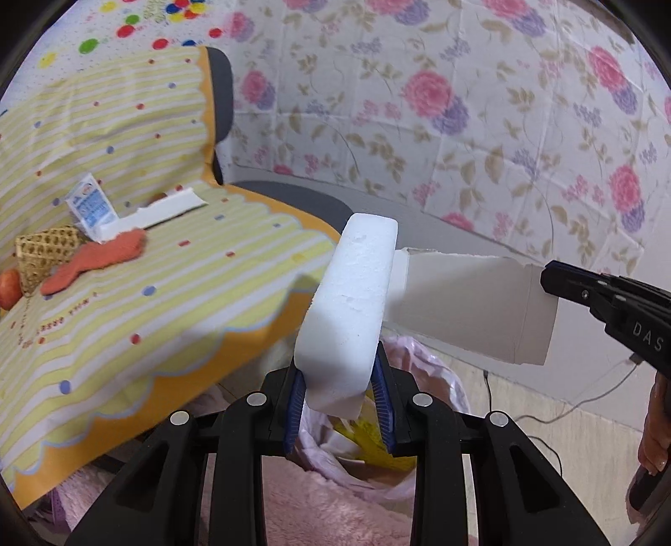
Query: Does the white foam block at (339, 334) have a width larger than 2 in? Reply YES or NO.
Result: NO.
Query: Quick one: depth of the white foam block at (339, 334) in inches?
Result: The white foam block at (339, 334) sits 3.7 in from the camera.
